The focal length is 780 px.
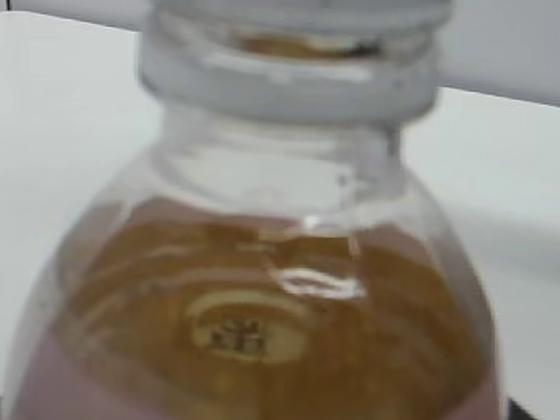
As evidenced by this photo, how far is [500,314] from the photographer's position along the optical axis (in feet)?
1.195

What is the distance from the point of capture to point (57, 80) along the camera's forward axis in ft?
1.849

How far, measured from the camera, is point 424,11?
2.021ft

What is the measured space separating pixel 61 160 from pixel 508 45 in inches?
13.94

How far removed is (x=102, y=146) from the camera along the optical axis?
18.74 inches

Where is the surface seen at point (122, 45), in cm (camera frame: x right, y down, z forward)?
(-13.1, -13.8, 64.5)

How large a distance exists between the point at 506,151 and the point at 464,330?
0.210 metres

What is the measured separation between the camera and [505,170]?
505mm

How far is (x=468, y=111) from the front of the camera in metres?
0.586

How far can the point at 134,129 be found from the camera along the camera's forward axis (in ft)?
1.651

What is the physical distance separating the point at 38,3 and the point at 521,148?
1.451 feet

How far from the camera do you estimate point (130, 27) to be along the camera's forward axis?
0.687 meters

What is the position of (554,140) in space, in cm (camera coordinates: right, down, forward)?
(18.9, -4.8, 55.3)

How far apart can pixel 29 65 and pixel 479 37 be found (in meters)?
0.345

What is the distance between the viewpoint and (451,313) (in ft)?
1.191

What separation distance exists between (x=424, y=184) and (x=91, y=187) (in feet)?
0.644

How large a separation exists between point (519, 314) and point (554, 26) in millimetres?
307

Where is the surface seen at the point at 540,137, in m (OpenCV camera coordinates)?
(0.180, -0.051, 0.557)
